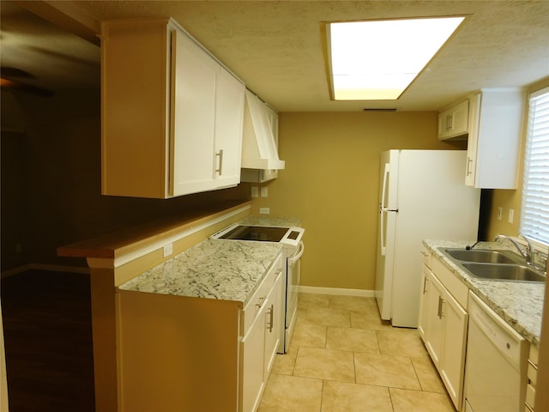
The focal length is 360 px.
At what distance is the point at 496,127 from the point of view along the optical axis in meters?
2.92

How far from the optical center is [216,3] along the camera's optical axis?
4.89 ft

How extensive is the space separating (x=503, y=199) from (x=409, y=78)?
1460 millimetres

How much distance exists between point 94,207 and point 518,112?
486 centimetres

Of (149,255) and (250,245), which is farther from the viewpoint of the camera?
(250,245)

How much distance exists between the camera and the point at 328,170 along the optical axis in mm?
4277

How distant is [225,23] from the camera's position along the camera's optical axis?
170 cm

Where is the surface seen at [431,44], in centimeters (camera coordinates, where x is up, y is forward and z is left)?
(89, 197, -87)

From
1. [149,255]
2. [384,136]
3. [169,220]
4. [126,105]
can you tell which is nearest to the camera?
[126,105]

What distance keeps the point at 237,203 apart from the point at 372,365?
82.0 inches

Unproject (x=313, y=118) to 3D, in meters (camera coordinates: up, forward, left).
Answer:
(1.05, 4.24, -0.46)

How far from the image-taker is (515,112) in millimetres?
2875

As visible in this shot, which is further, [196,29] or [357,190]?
[357,190]

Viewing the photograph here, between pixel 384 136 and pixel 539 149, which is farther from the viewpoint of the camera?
pixel 384 136

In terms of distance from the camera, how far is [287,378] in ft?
8.78

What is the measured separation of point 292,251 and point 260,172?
111 cm

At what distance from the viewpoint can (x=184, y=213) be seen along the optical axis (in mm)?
3055

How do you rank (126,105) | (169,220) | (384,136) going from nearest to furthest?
1. (126,105)
2. (169,220)
3. (384,136)

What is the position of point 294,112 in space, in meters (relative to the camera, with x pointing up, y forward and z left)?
(1.12, 4.25, -0.24)

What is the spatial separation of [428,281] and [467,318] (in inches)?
31.4

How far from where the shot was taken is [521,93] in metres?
2.85

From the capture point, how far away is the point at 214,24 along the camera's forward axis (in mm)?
1715

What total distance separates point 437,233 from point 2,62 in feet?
13.3
